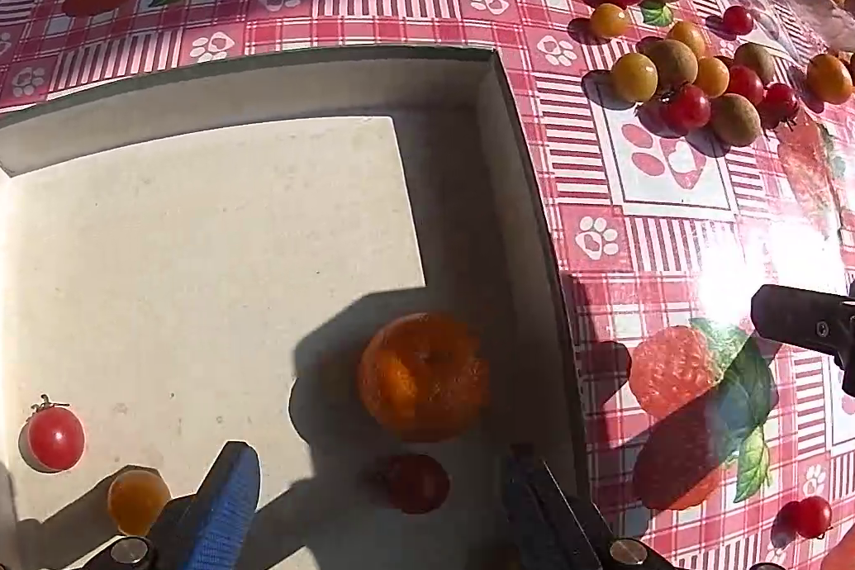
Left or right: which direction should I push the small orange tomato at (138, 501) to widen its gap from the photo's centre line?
left
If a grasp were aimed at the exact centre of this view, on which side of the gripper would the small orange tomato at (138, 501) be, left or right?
left
